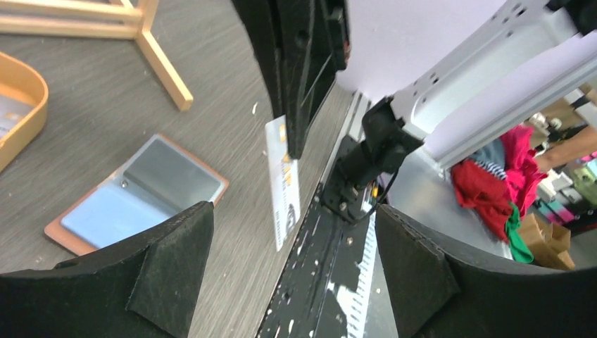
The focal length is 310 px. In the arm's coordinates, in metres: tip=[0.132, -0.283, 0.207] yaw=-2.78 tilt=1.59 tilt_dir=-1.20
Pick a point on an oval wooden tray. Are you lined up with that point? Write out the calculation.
Oval wooden tray: pixel (23, 86)
Going straight down, the gripper lands at: (178, 311)
Error right in the image ≈ -0.195 m
Error up in the image ≈ 0.162 m
Image right, in the arm's axes = (cos(yaw), sin(yaw)) = (cos(-2.78), sin(-2.78)) = (-0.935, -0.354)
Image up, in the arm's axes = (-sin(yaw), cos(yaw)) = (0.354, -0.935)
Move = error right × image right + error up × image up = -0.195 × (-0.935, -0.354) + 0.162 × (0.354, -0.935) = (0.240, -0.082) m
Goal = tip + move = (0.132, -0.283) + (0.240, -0.082) = (0.372, -0.365) m
Length of the move = √(0.240² + (-0.082)²) = 0.254 m
Lined up (within 0.02 m)? 0.254 ≥ 0.02, so no
